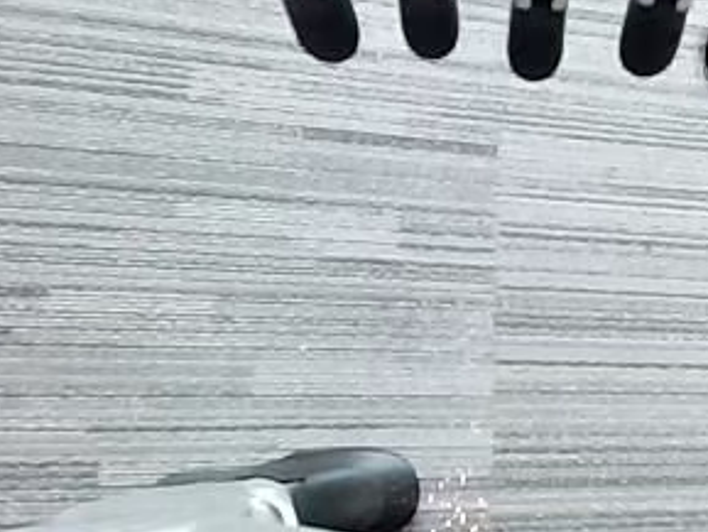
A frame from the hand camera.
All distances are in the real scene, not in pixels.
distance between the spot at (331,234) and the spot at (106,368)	17 cm
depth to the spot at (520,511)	58 cm
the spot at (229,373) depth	56 cm
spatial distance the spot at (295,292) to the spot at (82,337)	14 cm
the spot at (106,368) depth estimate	56 cm
